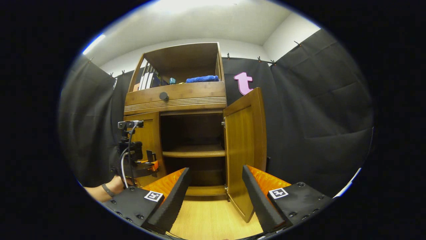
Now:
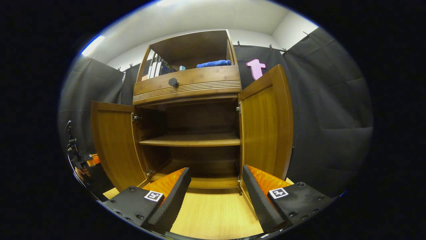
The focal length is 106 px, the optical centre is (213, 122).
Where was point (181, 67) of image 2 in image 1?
[171, 79]
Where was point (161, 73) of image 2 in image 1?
[152, 85]
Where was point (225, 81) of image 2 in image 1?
[212, 97]
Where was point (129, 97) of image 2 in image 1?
[120, 105]
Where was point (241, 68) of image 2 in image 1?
[228, 82]
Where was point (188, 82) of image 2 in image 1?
[178, 97]
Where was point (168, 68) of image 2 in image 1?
[159, 79]
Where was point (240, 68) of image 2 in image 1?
[227, 83]
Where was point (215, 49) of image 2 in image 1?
[205, 62]
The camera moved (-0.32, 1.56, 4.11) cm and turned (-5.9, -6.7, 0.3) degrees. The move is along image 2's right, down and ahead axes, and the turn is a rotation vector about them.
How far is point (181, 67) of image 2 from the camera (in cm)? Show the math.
Match in image 1: (171, 79)
Lens distortion: too large to triangulate
Depth ≈ 67.3 cm
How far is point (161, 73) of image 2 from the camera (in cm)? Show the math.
Match in image 1: (152, 85)
Lens distortion: too large to triangulate
Depth ≈ 53.5 cm
